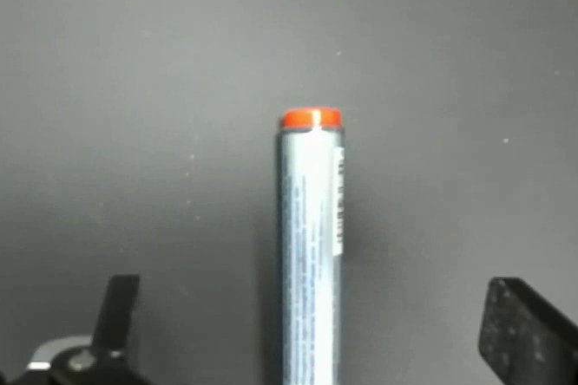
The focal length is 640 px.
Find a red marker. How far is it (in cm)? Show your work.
Pixel: (311, 265)
Edges: (278, 275), (341, 276)
Size in pixels = sqrt((341 - 278)^2 + (276 - 275)^2) = 63 px
Actual size: about 2.0 cm
Distance = focal length * actual size / size in pixels = 640 * 2.0 / 63 = 20.3 cm
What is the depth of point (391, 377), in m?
0.215
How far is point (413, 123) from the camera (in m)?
0.209
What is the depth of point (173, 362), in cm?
21.5
